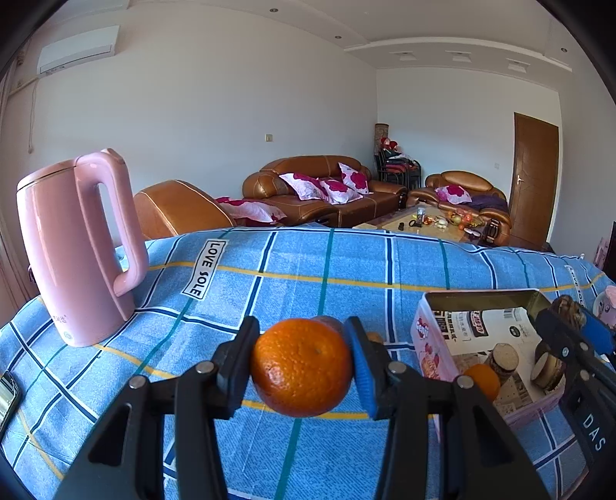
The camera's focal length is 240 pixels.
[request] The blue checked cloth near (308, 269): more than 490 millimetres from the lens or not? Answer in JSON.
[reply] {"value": false}
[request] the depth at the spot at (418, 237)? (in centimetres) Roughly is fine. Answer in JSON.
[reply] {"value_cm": 30}
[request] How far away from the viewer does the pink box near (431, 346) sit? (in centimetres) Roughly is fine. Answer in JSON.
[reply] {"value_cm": 17}
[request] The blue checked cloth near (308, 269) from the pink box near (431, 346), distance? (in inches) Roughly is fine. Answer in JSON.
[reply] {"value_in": 7}
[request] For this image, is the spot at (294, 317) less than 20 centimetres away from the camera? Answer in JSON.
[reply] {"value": false}
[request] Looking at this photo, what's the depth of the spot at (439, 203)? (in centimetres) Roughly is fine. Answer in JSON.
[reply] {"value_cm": 266}
